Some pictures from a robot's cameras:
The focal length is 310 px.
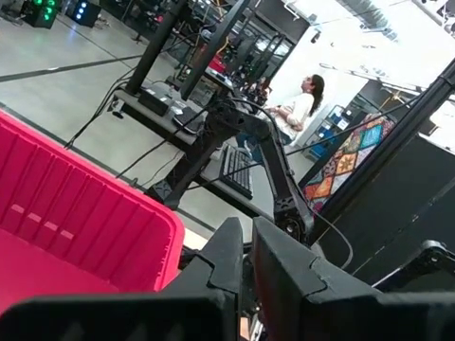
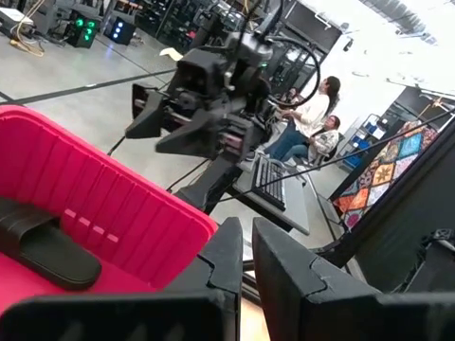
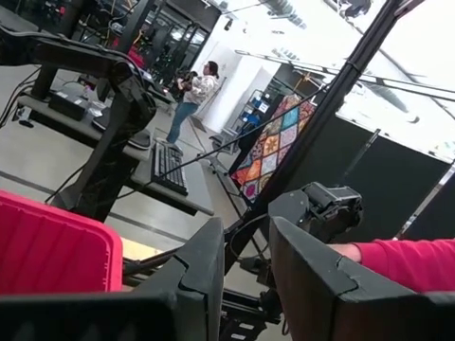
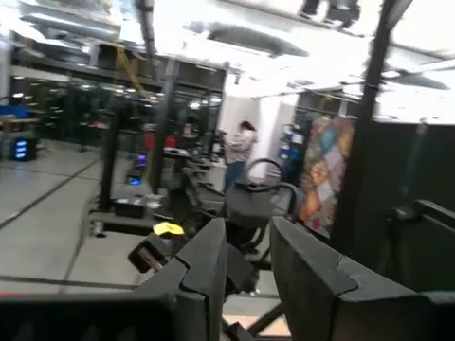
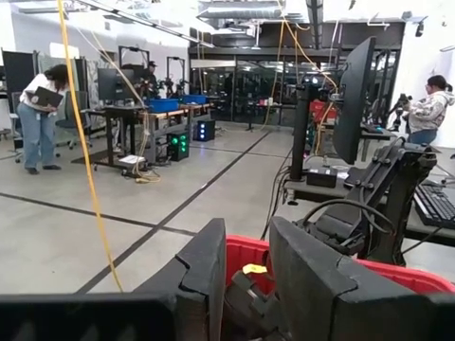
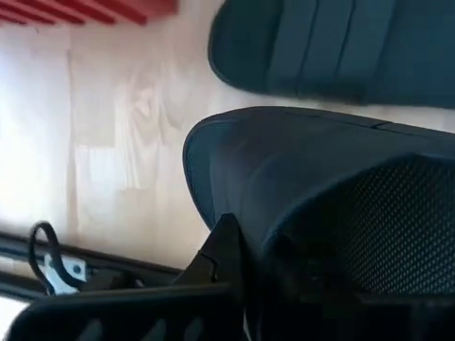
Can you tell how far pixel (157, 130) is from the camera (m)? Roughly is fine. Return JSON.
{"result_m": 0.3}
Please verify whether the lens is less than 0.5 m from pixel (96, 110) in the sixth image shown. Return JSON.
{"result": true}
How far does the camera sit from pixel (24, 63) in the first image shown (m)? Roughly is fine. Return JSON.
{"result_m": 3.2}
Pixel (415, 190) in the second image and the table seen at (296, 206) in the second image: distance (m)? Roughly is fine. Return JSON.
{"result_m": 0.7}
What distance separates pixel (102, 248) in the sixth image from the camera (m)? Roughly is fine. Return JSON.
{"result_m": 0.3}
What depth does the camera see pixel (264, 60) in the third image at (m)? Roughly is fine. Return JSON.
{"result_m": 5.2}
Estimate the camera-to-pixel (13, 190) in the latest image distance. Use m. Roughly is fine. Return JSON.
{"result_m": 0.3}
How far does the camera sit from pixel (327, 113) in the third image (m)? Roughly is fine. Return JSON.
{"result_m": 0.7}
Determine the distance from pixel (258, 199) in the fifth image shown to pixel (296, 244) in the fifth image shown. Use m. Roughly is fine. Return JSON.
{"result_m": 3.8}
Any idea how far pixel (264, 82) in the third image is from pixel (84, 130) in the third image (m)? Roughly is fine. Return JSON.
{"result_m": 4.6}
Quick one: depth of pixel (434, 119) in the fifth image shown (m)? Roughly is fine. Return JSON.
{"result_m": 3.2}
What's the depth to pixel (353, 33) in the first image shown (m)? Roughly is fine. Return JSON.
{"result_m": 4.9}
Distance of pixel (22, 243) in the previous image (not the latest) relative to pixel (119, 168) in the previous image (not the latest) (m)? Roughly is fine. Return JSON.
{"result_m": 2.3}
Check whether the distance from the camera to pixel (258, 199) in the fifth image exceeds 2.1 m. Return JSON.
{"result": true}
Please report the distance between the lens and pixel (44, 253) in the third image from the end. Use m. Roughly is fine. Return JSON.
{"result_m": 2.7}
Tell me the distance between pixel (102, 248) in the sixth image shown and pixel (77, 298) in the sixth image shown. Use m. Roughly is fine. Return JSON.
{"result_m": 0.3}
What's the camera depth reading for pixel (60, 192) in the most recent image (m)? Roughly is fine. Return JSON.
{"result_m": 0.3}
